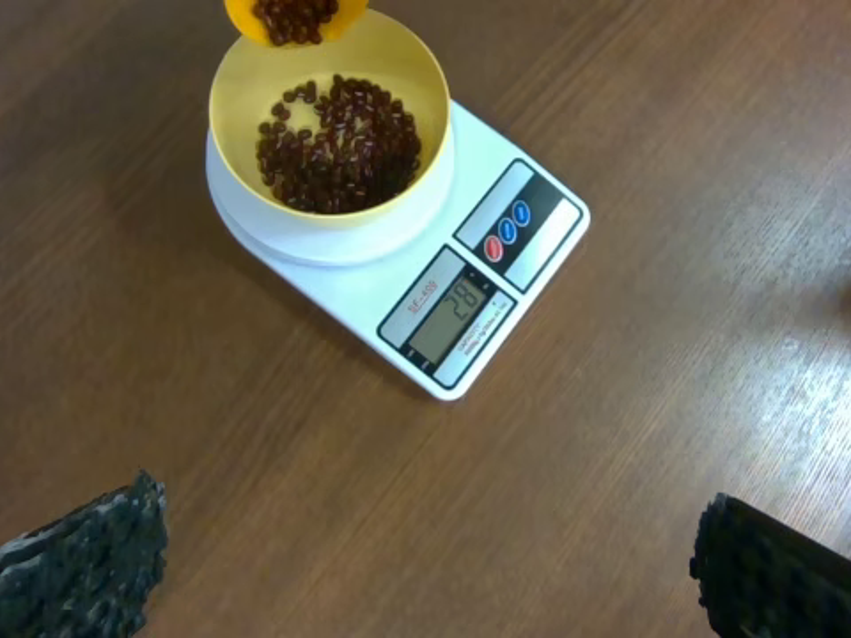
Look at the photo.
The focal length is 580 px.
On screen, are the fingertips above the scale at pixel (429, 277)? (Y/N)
N.

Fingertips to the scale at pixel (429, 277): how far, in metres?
Roughly 0.249 m.

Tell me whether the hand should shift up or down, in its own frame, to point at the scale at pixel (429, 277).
Down.

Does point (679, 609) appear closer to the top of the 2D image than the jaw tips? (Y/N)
N.

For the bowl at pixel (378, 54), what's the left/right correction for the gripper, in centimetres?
Left: 3.5 cm.

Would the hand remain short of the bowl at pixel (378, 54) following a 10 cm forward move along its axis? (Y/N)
Y.

